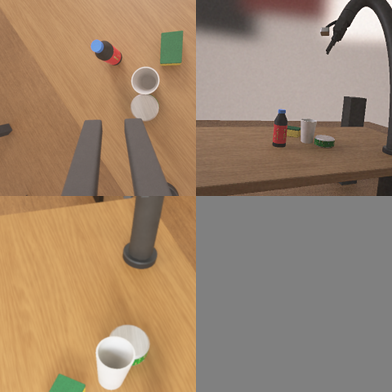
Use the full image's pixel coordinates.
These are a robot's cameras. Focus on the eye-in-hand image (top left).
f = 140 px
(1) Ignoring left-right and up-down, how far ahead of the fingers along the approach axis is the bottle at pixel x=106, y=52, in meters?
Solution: 0.328 meters along the approach axis.
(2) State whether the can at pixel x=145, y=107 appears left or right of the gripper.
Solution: Confirmed: right.
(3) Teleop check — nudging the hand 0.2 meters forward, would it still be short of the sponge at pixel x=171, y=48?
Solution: yes
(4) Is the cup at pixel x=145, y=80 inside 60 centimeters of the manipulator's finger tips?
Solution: yes
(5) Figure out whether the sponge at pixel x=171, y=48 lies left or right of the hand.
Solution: For the sponge at pixel x=171, y=48, it's right.
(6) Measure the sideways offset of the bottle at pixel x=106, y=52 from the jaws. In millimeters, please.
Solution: About 11 millimeters left, I think.
